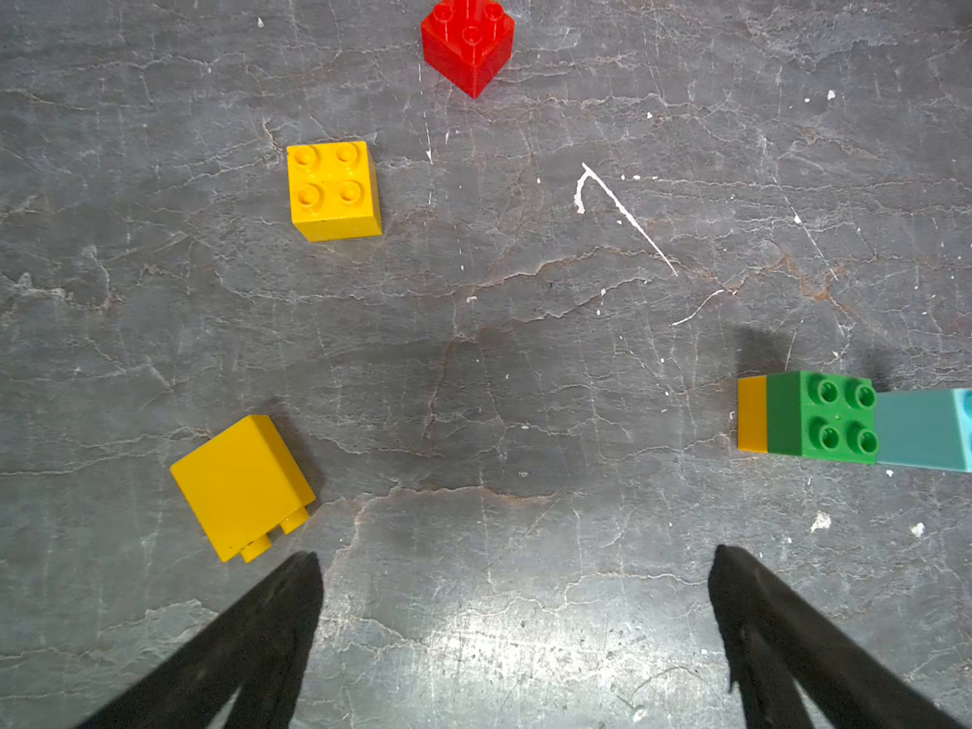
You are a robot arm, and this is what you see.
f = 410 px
Question: How far ahead, along the approach direction, is the green brick at (819, 406) from the gripper fingers? I need it in cm.
Answer: approximately 7.0 cm

Question: Does the yellow brick at (244, 487) appear on the right-hand side relative to the gripper? Reply YES or NO.
Answer: NO

Question: How much space is there between your fingertips and the light blue brick at (932, 426)? I need it in cm.
Answer: approximately 19.6 cm

Question: the depth at the yellow brick at (244, 487)? I need it in cm.
Answer: approximately 14.9 cm

Question: The green brick at (819, 406) is on the left or the right of the end effector?
Answer: right

